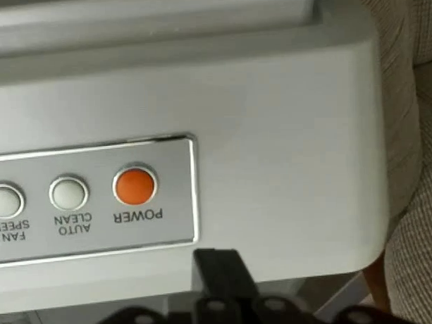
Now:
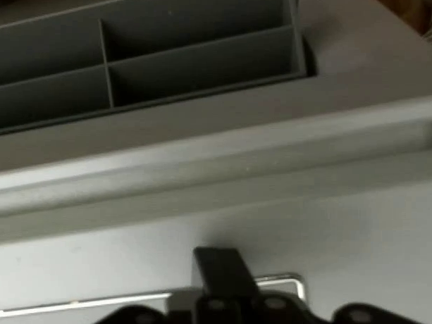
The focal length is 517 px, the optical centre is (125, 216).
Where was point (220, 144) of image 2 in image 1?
[128, 5]
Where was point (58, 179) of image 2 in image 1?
out of view
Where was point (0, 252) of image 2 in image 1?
out of view
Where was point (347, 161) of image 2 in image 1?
[238, 32]
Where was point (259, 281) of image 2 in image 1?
[157, 138]
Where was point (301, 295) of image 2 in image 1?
[192, 157]
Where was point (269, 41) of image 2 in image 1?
out of view
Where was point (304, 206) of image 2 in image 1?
[199, 71]
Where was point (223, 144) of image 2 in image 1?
[131, 6]
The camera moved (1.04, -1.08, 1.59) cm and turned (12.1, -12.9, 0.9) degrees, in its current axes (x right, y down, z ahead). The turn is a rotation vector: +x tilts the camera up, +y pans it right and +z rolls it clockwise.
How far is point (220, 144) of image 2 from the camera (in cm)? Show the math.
Match in image 1: (128, 5)
Lens distortion: small
Without the rotation = (128, 5) rotated by (-12.1, 12.9, -0.9) degrees = (241, 120)
Disparity in y = 120 - 144 = -24 px
Pixels from centre = 120 - 216 = -96 px
Depth = (focal length * move down - pixels from centre * move ahead) / disparity = (517 * (-1.08) - (-96) * 1.59) / (-24) = (-558.36 - (-152.64)) / (-24) = -405.72 / (-24) = 16.9 cm
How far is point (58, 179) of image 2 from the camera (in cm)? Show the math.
Match in image 1: out of view, so can't triangulate
Depth by eye: about 18.6 cm
